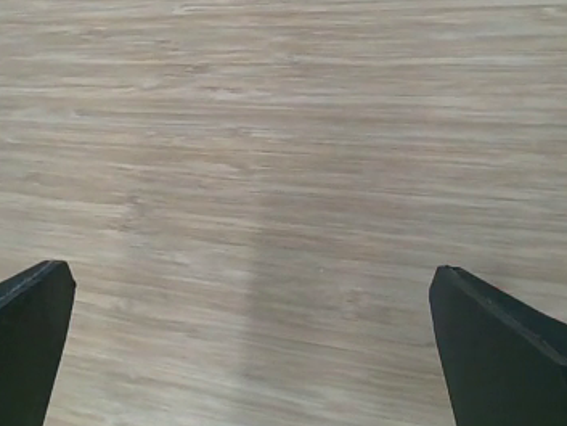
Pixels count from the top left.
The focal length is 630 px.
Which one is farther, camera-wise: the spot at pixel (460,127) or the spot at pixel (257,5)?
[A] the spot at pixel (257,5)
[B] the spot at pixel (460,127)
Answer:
[A] the spot at pixel (257,5)
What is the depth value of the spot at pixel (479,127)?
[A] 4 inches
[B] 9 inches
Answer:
[B] 9 inches
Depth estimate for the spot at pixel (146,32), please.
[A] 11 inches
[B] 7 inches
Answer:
[A] 11 inches
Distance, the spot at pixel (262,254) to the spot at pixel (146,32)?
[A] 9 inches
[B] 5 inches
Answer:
[B] 5 inches
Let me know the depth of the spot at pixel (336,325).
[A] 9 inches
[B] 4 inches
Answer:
[A] 9 inches
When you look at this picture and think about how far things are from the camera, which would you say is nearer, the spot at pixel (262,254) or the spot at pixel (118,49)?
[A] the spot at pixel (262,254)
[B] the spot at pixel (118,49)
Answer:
[A] the spot at pixel (262,254)
